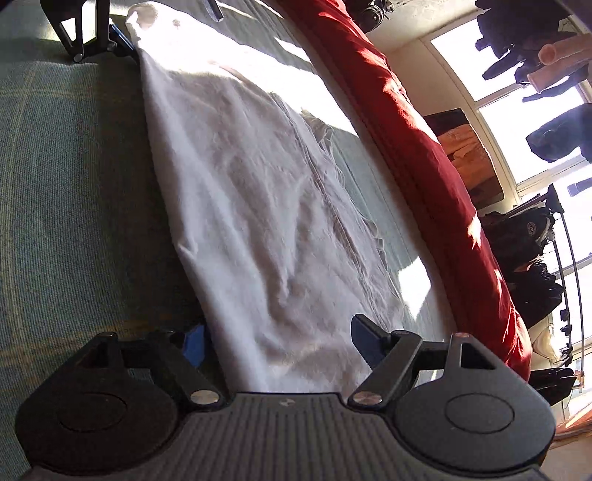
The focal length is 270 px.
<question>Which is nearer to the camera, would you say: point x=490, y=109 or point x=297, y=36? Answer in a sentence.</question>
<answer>Point x=297, y=36 is closer to the camera.</answer>
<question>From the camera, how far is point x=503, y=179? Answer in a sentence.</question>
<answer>Its depth is about 161.1 centimeters.</answer>
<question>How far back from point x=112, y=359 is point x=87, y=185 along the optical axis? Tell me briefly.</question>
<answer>Around 4.0 centimeters, I think.</answer>
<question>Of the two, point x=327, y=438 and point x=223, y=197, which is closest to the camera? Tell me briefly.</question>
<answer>Point x=327, y=438, I think.</answer>
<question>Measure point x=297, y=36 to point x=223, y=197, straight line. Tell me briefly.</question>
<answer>roughly 62.0 centimeters</answer>
